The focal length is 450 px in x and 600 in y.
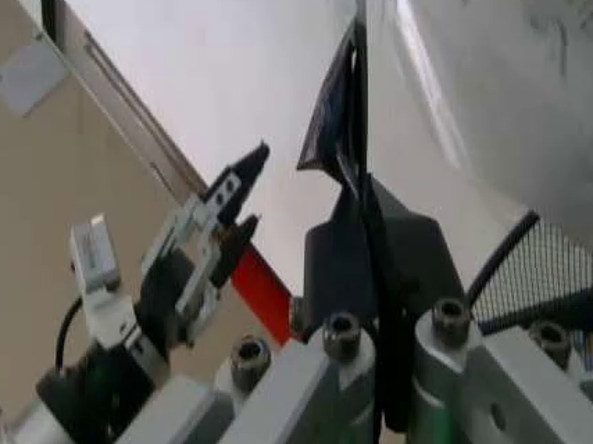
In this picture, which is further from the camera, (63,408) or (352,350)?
(63,408)

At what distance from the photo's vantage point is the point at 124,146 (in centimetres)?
220.4

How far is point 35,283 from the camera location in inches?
76.29

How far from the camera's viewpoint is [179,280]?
306 mm

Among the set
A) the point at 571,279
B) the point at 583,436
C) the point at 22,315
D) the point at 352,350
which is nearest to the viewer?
the point at 583,436

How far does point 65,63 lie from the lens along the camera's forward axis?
2.154m

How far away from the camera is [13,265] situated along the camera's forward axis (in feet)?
6.295

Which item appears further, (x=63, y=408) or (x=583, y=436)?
(x=63, y=408)

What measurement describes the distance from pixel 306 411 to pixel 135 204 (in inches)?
88.21

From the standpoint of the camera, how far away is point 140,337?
300 millimetres

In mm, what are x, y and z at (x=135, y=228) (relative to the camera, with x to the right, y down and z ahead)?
(-757, 21, 2150)

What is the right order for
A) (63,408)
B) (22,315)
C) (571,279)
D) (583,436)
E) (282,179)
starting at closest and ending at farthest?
1. (583,436)
2. (63,408)
3. (571,279)
4. (282,179)
5. (22,315)

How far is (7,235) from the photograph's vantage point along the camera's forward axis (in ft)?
6.338

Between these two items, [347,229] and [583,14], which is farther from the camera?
[583,14]

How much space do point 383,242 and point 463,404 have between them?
38 mm

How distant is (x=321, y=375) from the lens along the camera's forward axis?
7.7cm

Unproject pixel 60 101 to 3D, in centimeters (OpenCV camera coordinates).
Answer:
(-110.7, -42.3, 213.6)

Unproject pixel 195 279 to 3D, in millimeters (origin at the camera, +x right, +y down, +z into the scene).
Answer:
(-68, 29, 306)

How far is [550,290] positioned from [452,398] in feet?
1.745

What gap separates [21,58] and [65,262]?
2.490 feet

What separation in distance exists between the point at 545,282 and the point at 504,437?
21.07 inches

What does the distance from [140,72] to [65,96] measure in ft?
4.842

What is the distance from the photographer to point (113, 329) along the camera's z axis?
300 millimetres
